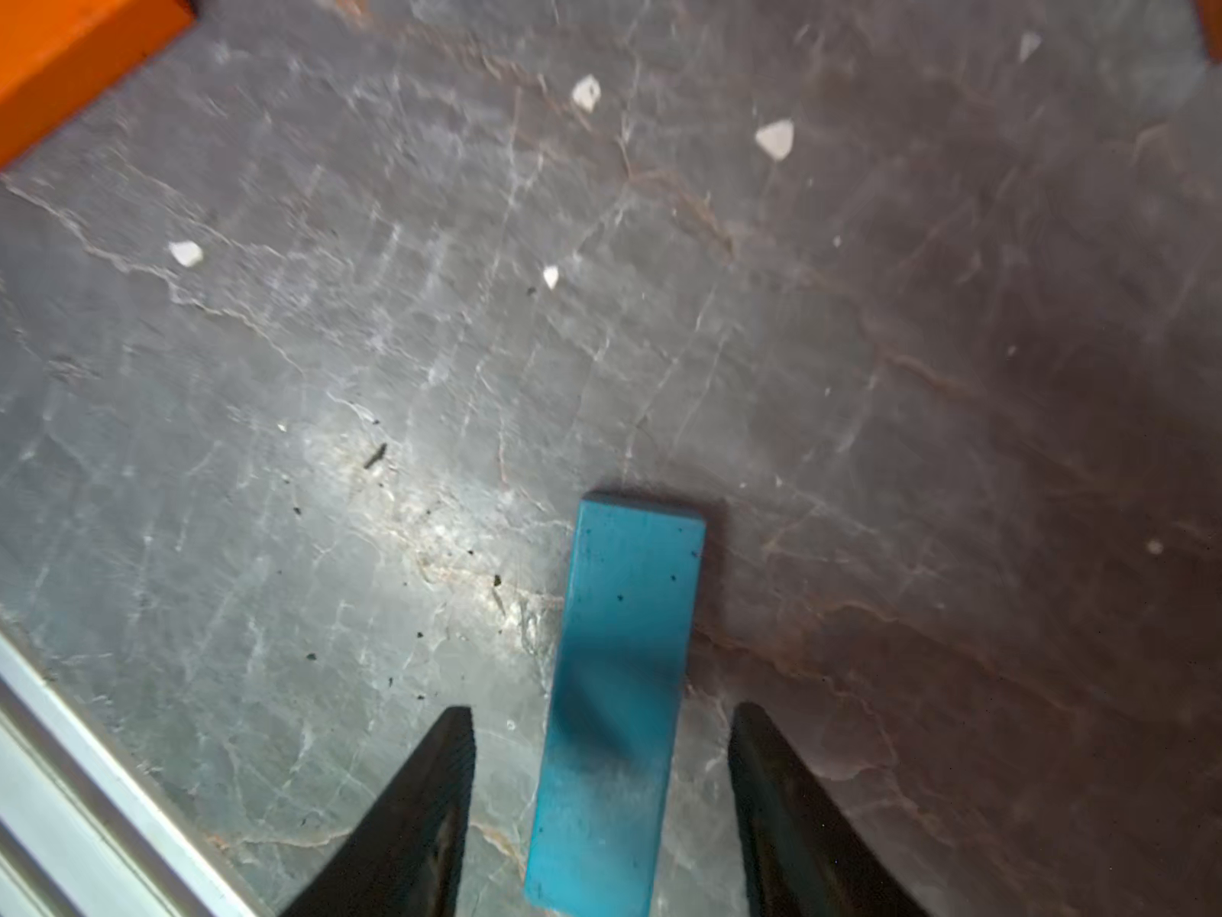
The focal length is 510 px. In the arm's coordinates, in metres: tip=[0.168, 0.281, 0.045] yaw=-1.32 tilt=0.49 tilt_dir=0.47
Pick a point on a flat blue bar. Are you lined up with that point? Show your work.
Flat blue bar: pixel (618, 699)
Where the gripper would land: (611, 686)
Gap right in the picture ~ 0.001 m
Gap up in the picture ~ -0.003 m
Picture right, in the arm's axes = (cos(yaw), sin(yaw)) = (cos(-1.32), sin(-1.32)) = (0.248, -0.969)
Picture up, in the arm's axes = (-sin(yaw), cos(yaw)) = (0.969, 0.248)
Move = gap right * picture right + gap up * picture up = 0.001 * (0.248, -0.969) + (-0.003) * (0.969, 0.248) = (-0.003, -0.002) m
Goal = tip + move = (0.168, 0.281) + (-0.003, -0.002) = (0.165, 0.279) m
Length of the move = sqrt((-0.003)**2 + (-0.002)**2) = 0.004 m
Lined up (within 0.02 m)? 0.004 < 0.02, so yes
